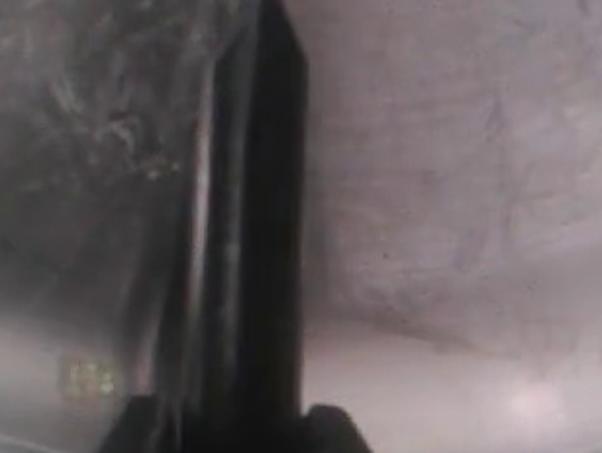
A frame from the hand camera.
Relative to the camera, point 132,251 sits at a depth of 4.9 inches.
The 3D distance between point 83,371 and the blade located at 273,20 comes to 2.1 inches.
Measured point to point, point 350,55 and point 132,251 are 1.5 inches apart.
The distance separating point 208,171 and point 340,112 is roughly 0.8 inches.
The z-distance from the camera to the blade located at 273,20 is 4.5 inches.
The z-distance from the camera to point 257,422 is 4.3 inches.
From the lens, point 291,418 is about 4.5 inches away.
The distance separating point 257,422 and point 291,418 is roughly 0.2 inches.
